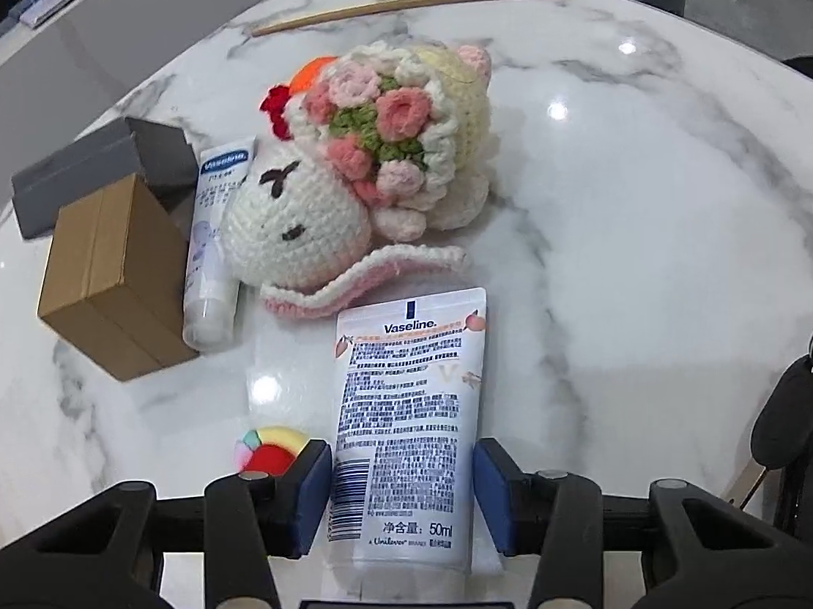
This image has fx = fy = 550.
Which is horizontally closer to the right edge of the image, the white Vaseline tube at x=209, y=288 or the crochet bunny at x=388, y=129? The crochet bunny.
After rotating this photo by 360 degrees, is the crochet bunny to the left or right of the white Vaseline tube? Right.
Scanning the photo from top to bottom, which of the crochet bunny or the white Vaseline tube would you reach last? The white Vaseline tube.
